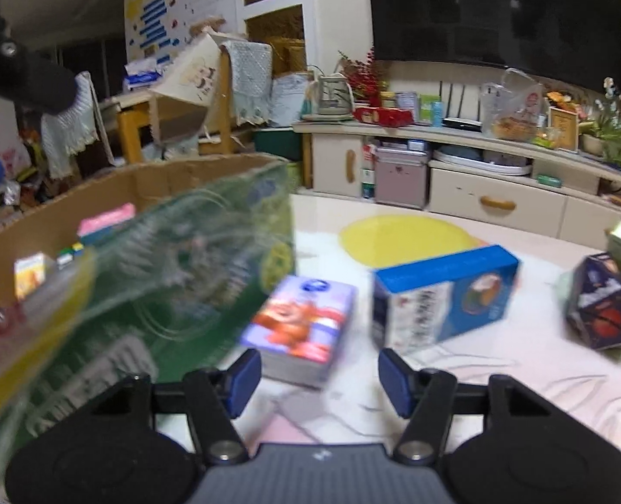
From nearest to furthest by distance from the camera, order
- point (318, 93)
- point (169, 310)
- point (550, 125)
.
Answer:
point (169, 310) < point (550, 125) < point (318, 93)

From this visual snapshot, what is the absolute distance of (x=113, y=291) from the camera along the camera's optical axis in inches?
4.28

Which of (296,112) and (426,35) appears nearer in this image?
(426,35)

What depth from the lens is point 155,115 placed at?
4.179 ft

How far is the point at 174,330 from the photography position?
142 mm

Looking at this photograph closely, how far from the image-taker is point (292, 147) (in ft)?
4.689

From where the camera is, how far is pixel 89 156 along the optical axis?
1288 mm

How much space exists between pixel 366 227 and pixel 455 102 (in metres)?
1.204

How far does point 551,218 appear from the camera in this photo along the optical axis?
2.950ft

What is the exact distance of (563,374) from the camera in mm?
140

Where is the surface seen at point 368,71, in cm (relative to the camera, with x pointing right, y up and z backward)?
(25.3, 82.6, -128.6)

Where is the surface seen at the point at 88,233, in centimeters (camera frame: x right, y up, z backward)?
(-14.7, 1.5, -17.6)

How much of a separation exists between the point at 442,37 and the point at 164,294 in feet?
4.727

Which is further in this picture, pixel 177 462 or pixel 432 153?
pixel 432 153

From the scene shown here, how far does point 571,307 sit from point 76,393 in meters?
0.282

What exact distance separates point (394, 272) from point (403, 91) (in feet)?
4.548

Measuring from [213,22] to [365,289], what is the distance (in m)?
1.955

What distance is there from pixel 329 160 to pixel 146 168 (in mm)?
1111

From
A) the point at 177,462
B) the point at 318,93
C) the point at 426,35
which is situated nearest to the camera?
the point at 177,462

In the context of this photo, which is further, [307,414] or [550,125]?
[550,125]

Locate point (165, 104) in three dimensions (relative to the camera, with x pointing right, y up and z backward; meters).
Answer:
(-0.658, 0.683, -1.255)

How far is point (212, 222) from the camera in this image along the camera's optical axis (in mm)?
153

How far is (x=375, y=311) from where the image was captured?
173 millimetres
